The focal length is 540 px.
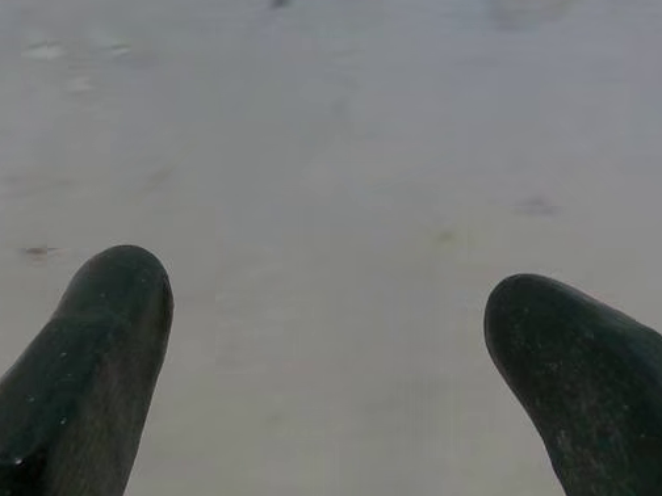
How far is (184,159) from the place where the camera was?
0.412m

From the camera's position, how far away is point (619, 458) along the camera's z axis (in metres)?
0.070

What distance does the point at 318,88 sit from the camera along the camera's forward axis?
40.5 centimetres

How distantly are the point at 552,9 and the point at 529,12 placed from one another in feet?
0.057

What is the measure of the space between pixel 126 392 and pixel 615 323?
7.2cm

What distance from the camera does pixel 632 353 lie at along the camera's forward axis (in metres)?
0.073

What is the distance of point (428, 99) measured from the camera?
42.7cm

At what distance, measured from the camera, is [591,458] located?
75mm

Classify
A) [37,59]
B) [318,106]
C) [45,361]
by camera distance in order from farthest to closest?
1. [318,106]
2. [37,59]
3. [45,361]

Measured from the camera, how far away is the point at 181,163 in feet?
1.355

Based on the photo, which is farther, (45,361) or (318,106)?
(318,106)

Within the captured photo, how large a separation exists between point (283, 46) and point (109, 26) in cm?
11.7

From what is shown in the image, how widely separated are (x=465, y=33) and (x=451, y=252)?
192mm

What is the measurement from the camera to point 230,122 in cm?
40.5

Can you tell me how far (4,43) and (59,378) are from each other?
1.210 feet

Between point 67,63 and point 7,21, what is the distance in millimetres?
41

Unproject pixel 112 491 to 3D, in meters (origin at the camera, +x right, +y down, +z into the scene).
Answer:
(-0.030, 0.034, 0.071)

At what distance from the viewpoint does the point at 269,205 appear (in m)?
0.448

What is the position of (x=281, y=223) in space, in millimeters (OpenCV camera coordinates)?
(-43, -20, 459)

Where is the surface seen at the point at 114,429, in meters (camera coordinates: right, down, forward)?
(-0.029, 0.025, 0.071)

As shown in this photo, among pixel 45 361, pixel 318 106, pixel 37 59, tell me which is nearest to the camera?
pixel 45 361

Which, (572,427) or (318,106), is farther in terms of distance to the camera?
(318,106)
